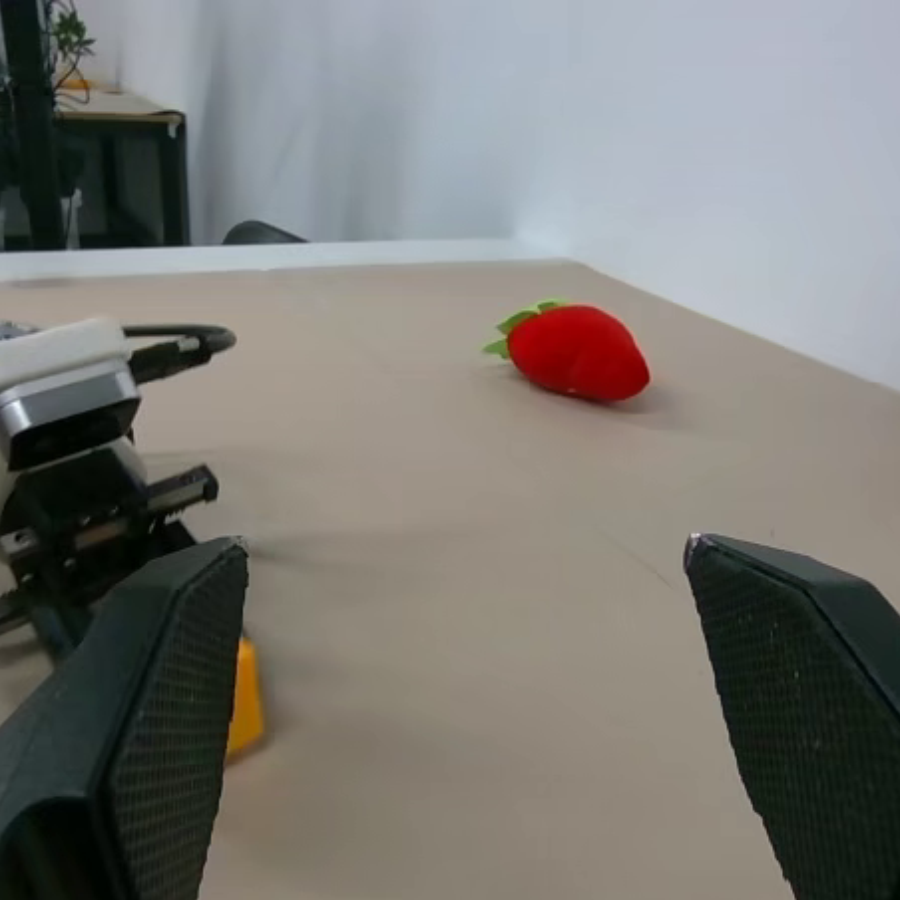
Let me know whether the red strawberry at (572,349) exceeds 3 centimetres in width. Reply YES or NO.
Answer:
YES
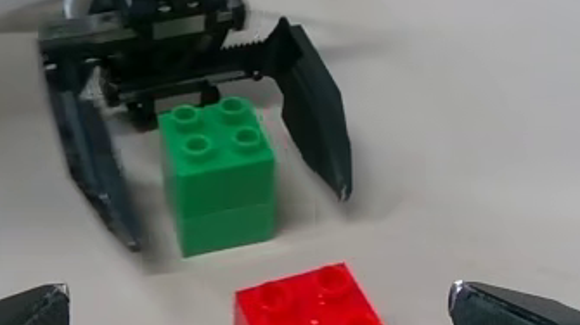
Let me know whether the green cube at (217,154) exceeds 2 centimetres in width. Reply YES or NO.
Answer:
YES
